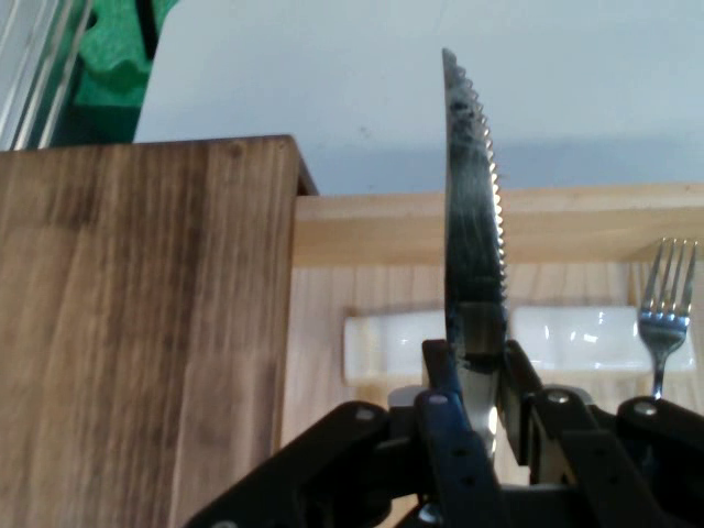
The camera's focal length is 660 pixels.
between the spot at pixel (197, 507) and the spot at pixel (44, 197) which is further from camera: the spot at pixel (44, 197)
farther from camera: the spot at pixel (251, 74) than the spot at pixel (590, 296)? yes
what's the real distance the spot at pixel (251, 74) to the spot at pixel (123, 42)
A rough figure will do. approximately 178 millimeters
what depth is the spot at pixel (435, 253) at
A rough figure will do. approximately 438 millimeters
